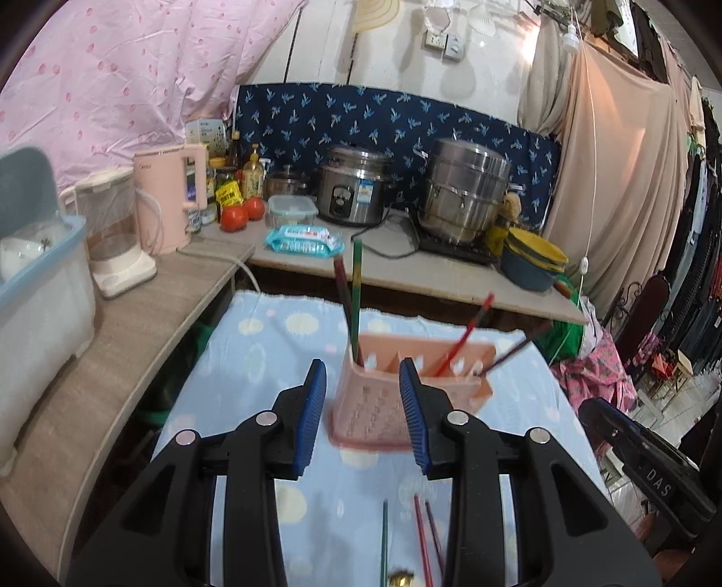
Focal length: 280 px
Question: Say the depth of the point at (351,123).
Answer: 97.4 cm

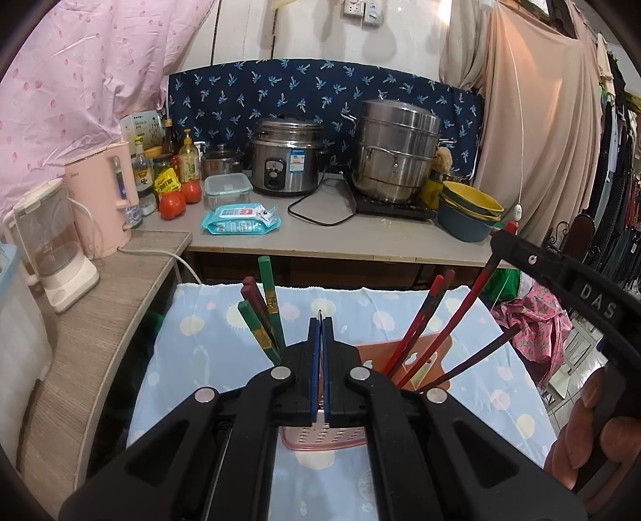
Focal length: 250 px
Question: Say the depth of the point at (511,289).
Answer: 78.9 cm

